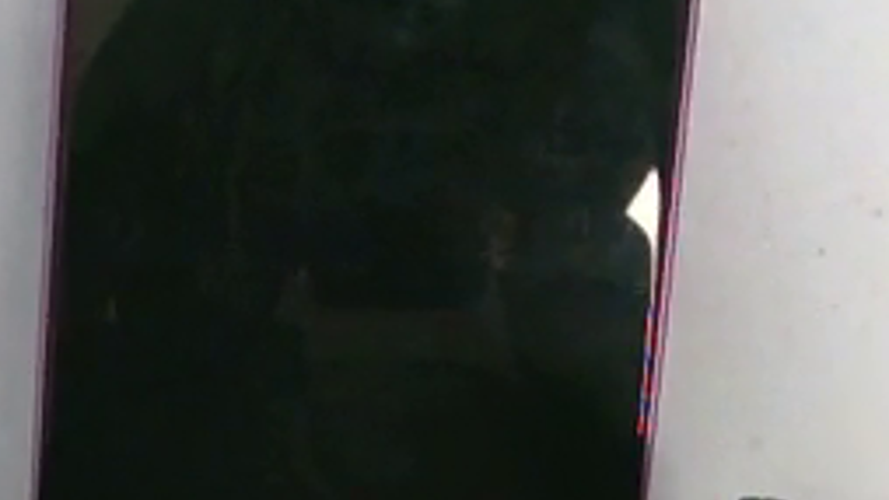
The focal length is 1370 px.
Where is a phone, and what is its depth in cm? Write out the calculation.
Pixel: (379, 8)
Edge pixels: (43, 375), (644, 418)
Span in pixels = sqrt((644 - 43)^2 + (418 - 375)^2) = 603 px
Actual span ≈ 7.2 cm
Depth = focal length * actual span / span in pixels = 1370 * 7.2 / 603 = 16.4 cm
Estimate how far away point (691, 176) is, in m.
0.16
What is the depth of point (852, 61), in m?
0.16
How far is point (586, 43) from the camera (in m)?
0.16
